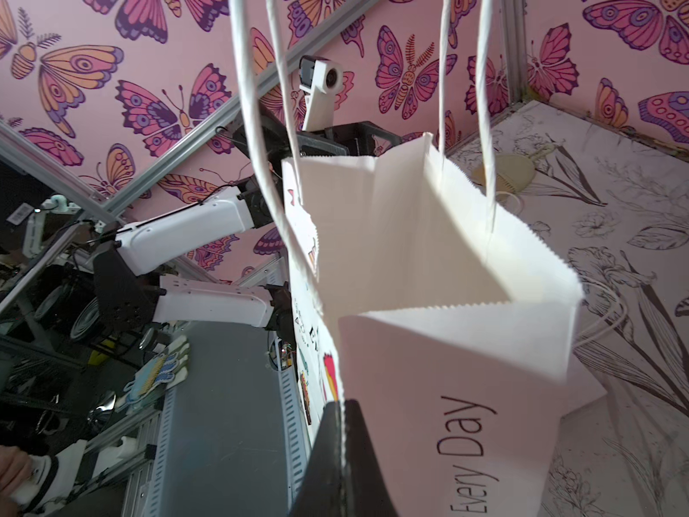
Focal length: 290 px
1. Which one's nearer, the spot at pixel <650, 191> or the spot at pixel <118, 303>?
Of the spot at pixel <118, 303> and the spot at pixel <650, 191>, the one nearer the lens is the spot at pixel <118, 303>.
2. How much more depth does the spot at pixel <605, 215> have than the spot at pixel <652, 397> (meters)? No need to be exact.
The front-to-back separation from the spot at pixel <652, 397> back to the spot at pixel <605, 215> is 0.14m.
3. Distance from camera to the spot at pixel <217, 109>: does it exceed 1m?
Nope.
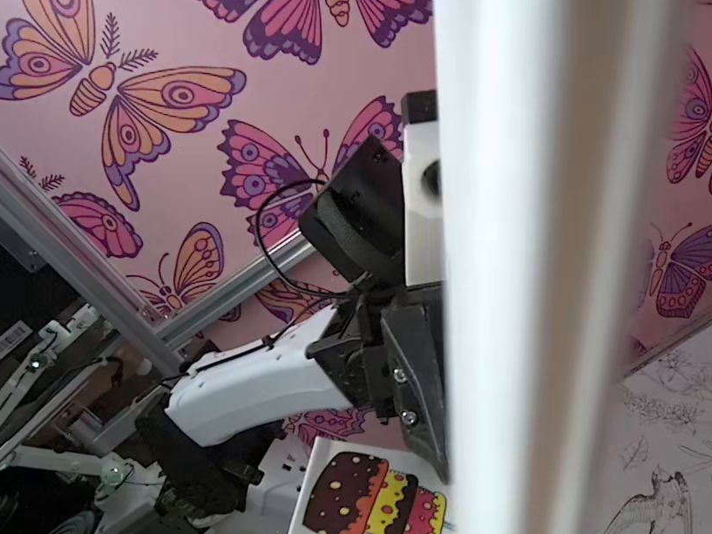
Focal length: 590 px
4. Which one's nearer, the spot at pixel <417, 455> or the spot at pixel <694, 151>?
Of the spot at pixel <694, 151> and the spot at pixel <417, 455>, the one nearer the lens is the spot at pixel <417, 455>.
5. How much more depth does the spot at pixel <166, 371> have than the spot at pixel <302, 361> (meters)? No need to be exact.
The front-to-back separation from the spot at pixel <302, 361> back to the spot at pixel <166, 371> is 0.41m.
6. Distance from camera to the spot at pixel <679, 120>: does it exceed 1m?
Nope.
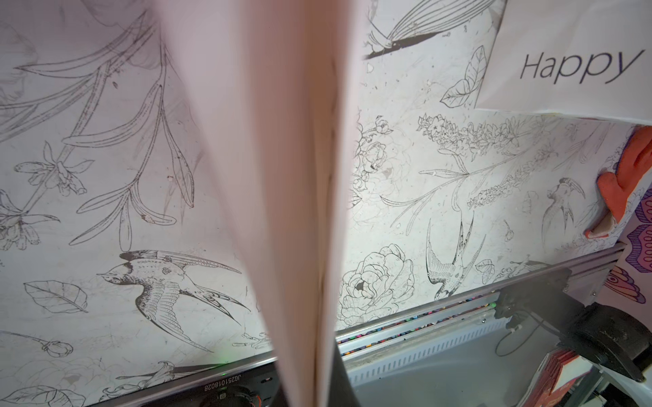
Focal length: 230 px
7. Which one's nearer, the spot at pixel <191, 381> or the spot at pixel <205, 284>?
Of the spot at pixel <205, 284> and the spot at pixel <191, 381>, the one nearer the lens is the spot at pixel <205, 284>.
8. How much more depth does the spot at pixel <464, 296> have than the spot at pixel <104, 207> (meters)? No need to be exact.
The front-to-back separation from the spot at pixel <104, 207> back to the spot at pixel <464, 296> is 0.22m.
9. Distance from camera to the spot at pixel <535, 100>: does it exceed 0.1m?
Yep.
